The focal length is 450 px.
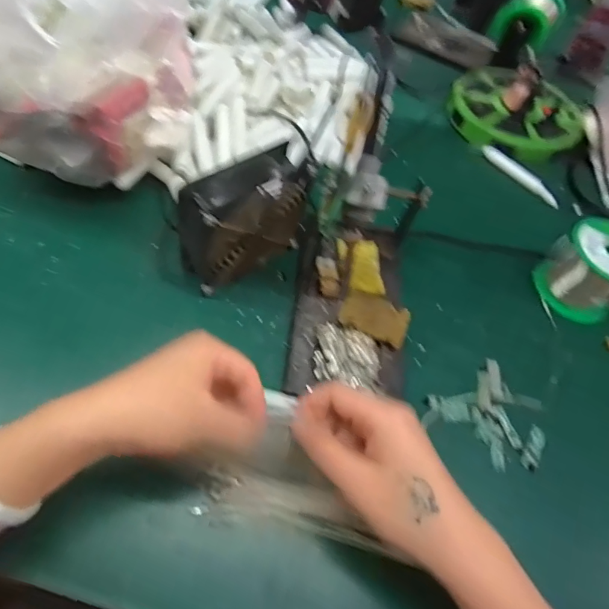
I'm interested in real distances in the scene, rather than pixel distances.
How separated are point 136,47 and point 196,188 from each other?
188 mm

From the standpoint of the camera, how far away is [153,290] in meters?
0.418

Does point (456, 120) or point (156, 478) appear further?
point (456, 120)

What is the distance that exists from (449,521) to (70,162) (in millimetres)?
422

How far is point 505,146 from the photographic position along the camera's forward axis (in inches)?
23.24

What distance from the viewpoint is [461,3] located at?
74.8 cm

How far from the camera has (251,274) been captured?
442 millimetres

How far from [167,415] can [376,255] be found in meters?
0.274

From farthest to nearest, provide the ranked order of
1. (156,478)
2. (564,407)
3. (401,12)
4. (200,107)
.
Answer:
1. (401,12)
2. (564,407)
3. (200,107)
4. (156,478)

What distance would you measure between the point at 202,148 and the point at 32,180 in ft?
0.644

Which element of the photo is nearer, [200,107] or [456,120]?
[200,107]

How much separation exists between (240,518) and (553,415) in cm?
37.7

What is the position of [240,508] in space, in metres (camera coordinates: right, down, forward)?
(-0.050, 0.139, 0.348)

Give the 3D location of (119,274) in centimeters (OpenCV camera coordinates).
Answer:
(-18.3, -3.1, 41.8)

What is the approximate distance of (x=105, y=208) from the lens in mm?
458

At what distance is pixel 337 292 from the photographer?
1.442 ft

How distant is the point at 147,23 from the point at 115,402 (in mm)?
356

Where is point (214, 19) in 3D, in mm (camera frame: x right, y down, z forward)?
(-139, -441, 612)

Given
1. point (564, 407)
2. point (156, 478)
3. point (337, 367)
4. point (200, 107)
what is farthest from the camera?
point (564, 407)

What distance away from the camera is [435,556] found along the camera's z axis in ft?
0.943

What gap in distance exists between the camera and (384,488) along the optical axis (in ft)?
0.963

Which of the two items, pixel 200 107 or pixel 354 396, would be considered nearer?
pixel 354 396

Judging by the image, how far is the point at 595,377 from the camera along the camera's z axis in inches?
20.15
